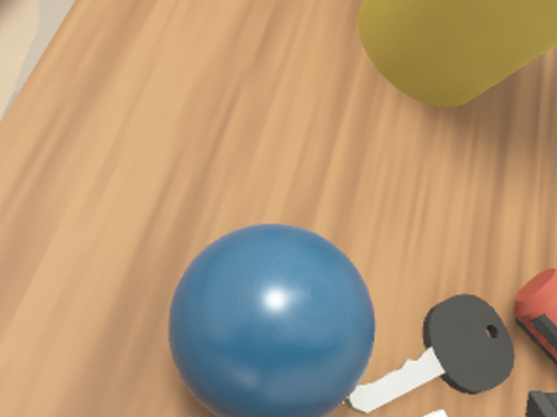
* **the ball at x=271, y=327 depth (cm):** 11
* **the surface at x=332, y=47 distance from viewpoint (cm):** 21
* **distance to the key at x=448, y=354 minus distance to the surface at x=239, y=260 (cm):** 5
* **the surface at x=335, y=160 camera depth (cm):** 19
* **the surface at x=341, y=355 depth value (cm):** 12
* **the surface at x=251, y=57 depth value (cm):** 19
